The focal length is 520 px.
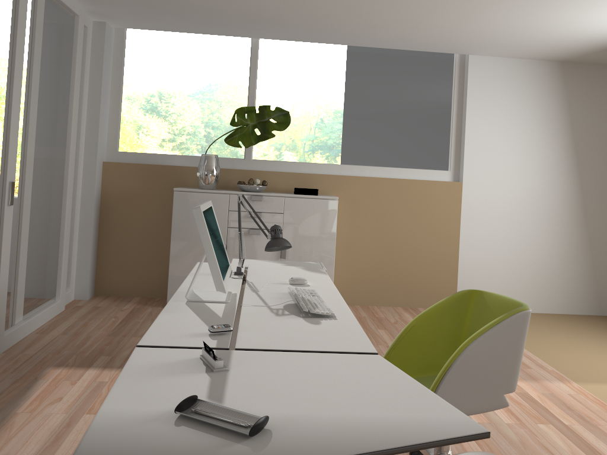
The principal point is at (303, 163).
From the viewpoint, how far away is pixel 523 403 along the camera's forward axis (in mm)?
3095

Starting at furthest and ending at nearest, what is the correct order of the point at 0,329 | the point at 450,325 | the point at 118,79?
the point at 118,79 → the point at 0,329 → the point at 450,325

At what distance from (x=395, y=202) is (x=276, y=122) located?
1468 millimetres

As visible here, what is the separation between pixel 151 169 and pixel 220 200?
85 centimetres

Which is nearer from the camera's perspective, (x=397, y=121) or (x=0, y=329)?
(x=0, y=329)

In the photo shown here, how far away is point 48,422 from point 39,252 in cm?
171

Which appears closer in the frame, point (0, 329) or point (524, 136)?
point (0, 329)

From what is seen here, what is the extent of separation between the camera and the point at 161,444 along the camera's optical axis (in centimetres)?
110

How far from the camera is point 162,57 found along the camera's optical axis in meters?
5.27

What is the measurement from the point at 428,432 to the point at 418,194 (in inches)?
166

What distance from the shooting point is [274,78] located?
5356 mm

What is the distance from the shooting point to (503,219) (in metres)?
5.40

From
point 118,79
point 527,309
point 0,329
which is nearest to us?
point 527,309

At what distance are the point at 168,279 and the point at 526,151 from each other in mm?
3801

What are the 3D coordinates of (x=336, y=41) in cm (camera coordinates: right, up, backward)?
(33, 121, -519)

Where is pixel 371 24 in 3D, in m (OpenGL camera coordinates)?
(0.59, 1.21, -4.54)

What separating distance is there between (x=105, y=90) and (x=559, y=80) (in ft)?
15.2

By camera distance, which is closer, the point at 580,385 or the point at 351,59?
the point at 580,385

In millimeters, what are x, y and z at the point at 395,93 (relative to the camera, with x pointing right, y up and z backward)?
(963, 729, -5450)

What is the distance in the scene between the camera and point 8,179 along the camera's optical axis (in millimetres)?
3372

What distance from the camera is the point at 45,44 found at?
386 centimetres

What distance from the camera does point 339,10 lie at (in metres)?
4.22

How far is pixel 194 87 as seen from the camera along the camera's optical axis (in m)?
5.29
